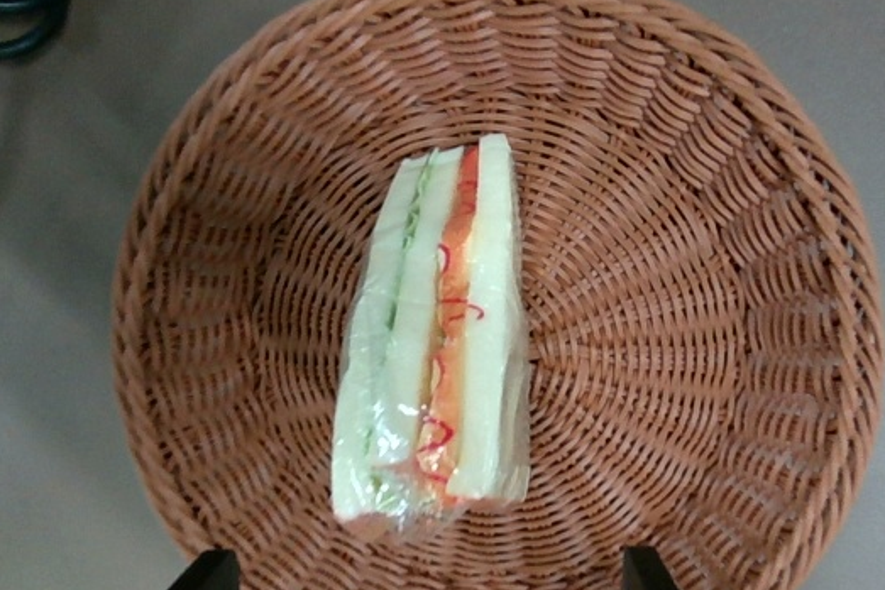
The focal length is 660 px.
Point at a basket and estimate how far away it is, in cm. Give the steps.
Position in the image: (701, 289)
Opposite edges: (159, 512), (830, 153)
Span in pixels = sqrt((830 - 159)^2 + (512 - 153)^2) = 761 px
True span ≈ 29.1 cm
Distance from the camera = focal length * true span / span in pixels = 660 * 29.1 / 761 = 25.2 cm
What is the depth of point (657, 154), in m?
0.269
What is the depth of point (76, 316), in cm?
31.6
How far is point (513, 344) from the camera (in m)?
0.208
